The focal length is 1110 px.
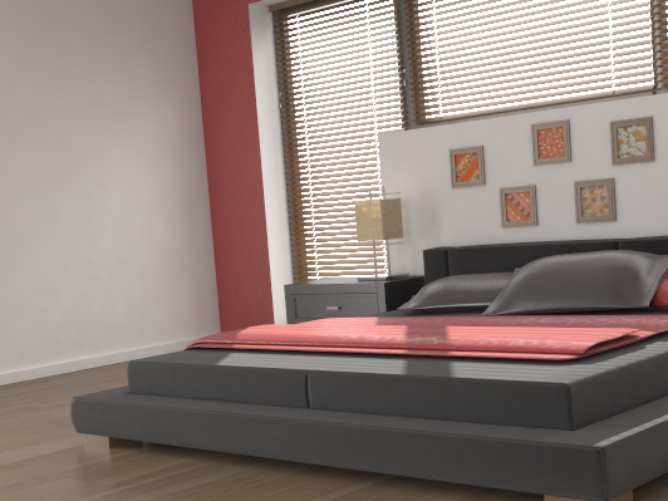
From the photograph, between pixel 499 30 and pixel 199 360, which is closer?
pixel 199 360

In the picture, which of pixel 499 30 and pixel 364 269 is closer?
pixel 499 30

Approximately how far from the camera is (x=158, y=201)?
273 inches

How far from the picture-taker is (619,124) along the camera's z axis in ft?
17.3

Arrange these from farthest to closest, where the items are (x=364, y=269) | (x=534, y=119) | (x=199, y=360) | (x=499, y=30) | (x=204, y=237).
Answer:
1. (x=204, y=237)
2. (x=364, y=269)
3. (x=499, y=30)
4. (x=534, y=119)
5. (x=199, y=360)

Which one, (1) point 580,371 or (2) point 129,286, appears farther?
(2) point 129,286

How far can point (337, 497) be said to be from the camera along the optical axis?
3.13 meters

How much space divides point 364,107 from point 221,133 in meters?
1.01

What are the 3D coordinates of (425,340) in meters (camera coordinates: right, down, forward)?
(0.30, 0.30, 3.71)

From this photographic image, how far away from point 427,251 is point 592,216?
2.81ft

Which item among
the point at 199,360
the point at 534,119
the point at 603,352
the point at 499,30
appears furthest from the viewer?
the point at 499,30

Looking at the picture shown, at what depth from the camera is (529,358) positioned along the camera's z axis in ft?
11.0

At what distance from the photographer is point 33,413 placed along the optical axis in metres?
4.97

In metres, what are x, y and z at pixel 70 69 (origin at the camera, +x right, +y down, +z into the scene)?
(-1.54, -1.06, 6.48)

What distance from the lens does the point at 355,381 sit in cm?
341

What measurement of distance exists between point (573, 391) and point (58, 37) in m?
4.41

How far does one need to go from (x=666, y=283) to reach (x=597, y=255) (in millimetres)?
308

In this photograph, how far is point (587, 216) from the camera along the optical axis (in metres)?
5.42

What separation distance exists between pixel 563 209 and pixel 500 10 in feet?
3.97

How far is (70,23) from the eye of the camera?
6491 mm

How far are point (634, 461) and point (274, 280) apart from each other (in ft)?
14.2

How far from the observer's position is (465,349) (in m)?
3.57

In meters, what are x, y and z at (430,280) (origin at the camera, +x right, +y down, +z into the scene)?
(0.49, 0.16, 5.82)
